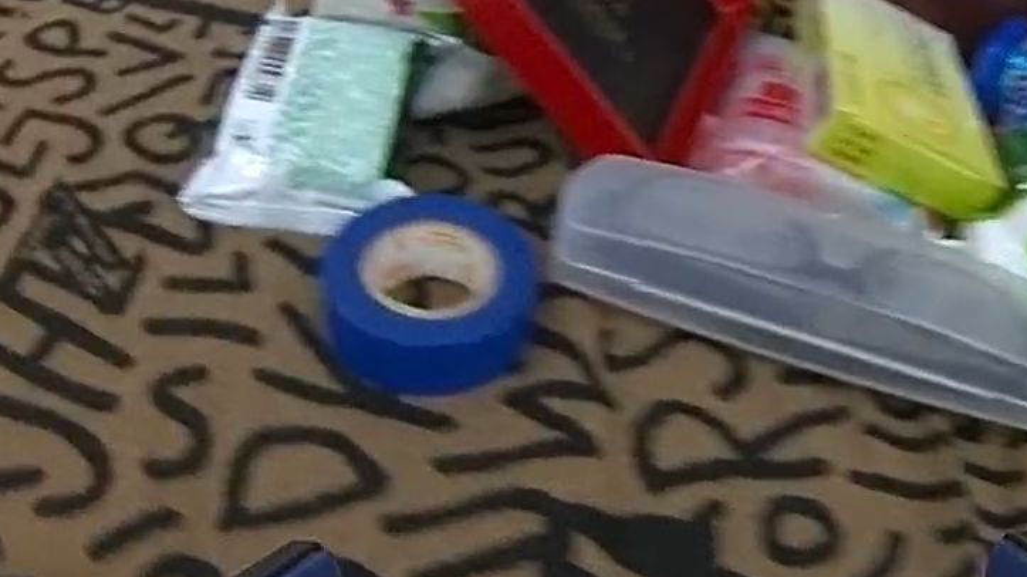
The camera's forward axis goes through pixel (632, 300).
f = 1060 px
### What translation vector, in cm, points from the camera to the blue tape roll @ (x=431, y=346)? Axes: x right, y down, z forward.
(-5.9, 1.2, 25.8)

